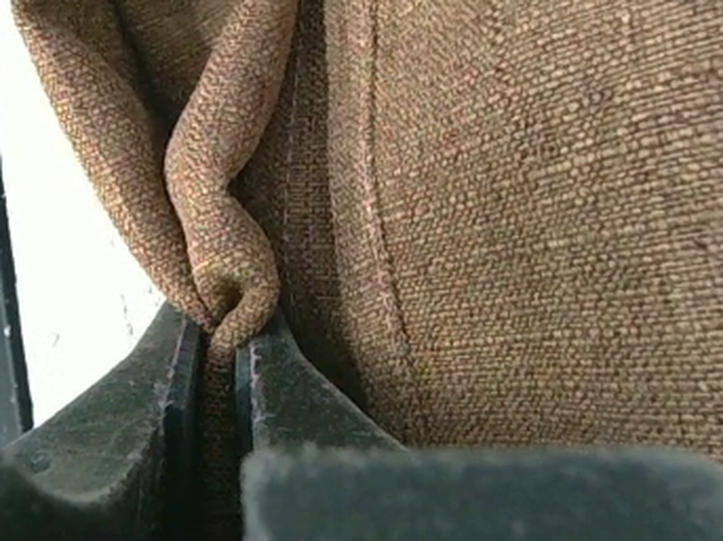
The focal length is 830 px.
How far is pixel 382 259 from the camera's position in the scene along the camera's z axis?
0.400 ft

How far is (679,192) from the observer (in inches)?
3.58

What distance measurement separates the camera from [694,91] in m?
0.089

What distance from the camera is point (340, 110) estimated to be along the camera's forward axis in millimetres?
126

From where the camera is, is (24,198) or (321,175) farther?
(24,198)

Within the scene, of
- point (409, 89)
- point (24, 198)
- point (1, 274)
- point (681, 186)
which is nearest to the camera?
point (681, 186)

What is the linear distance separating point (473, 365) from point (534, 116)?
0.110ft

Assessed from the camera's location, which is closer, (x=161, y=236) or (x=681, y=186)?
(x=681, y=186)

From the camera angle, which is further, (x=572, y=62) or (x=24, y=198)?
(x=24, y=198)

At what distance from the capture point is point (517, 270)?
0.106 m

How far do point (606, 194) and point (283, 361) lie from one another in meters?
0.044

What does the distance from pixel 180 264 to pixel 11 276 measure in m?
0.185

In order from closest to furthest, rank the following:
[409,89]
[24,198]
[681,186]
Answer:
[681,186]
[409,89]
[24,198]

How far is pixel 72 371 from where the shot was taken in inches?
9.79

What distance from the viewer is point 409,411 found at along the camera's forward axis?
0.122m

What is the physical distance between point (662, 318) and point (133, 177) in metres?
0.077

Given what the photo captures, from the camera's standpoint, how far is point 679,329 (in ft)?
0.303

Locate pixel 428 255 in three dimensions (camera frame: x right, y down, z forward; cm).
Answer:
(0.9, -0.2, 11.6)

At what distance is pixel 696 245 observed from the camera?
9.0cm

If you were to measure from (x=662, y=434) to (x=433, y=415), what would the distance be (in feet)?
0.108

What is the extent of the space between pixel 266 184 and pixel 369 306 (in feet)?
0.092

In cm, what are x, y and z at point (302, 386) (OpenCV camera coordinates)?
(-0.7, 1.3, 9.7)

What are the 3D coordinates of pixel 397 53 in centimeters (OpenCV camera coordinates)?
(0.5, -3.1, 11.8)
